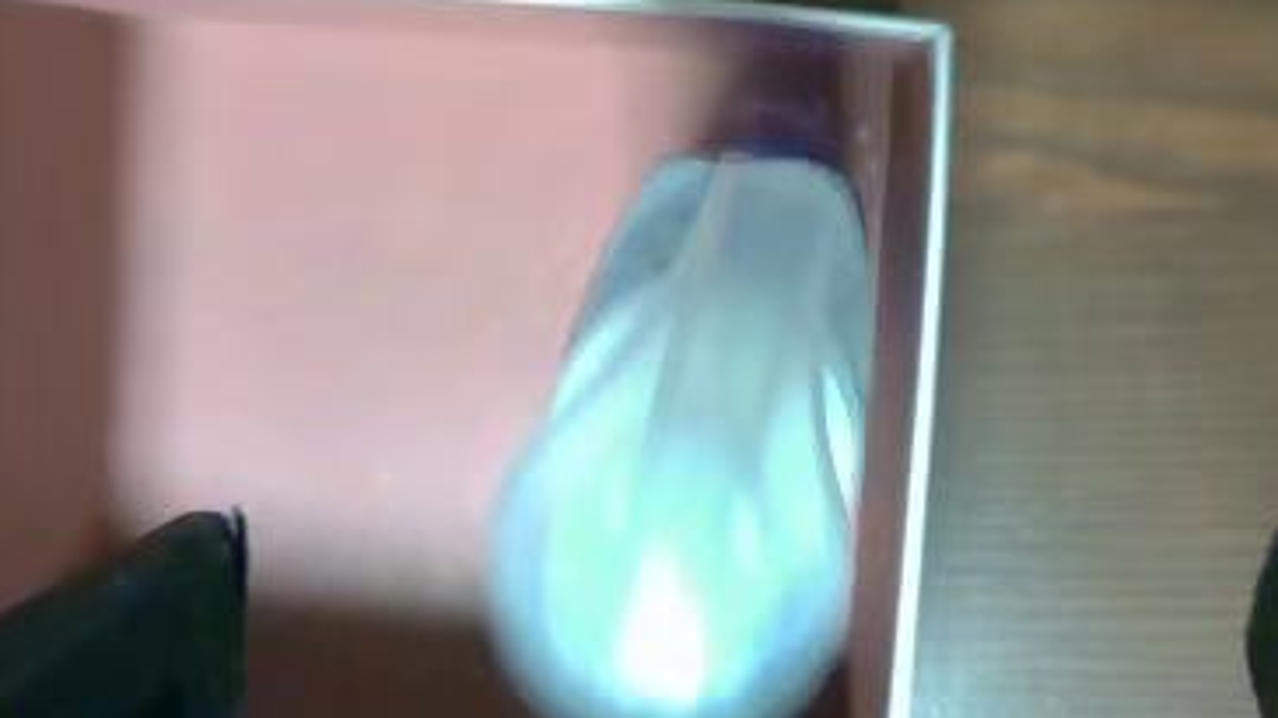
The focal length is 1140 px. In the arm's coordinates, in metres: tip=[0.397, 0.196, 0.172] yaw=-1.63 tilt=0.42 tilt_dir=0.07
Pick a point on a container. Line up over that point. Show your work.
Container: at (197, 208)
Where the gripper would land: (749, 567)
Gap right in the image: about -0.147 m
Gap up in the image: about 0.031 m
Image right, in the arm's axes = (cos(yaw), sin(yaw)) = (cos(-1.63), sin(-1.63)) = (-0.059, -0.998)
Image up, in the arm's axes = (-sin(yaw), cos(yaw)) = (0.998, -0.059)
Move = gap right * image right + gap up * image up = -0.147 * (-0.059, -0.998) + 0.031 * (0.998, -0.059) = (0.040, 0.145) m
Goal = tip + move = (0.397, 0.196) + (0.040, 0.145) = (0.437, 0.341) m
Distance to move = sqrt(0.040^2 + 0.145^2) = 0.150 m
Already lined up (within 0.02 m)? 0.150 >= 0.02, so no
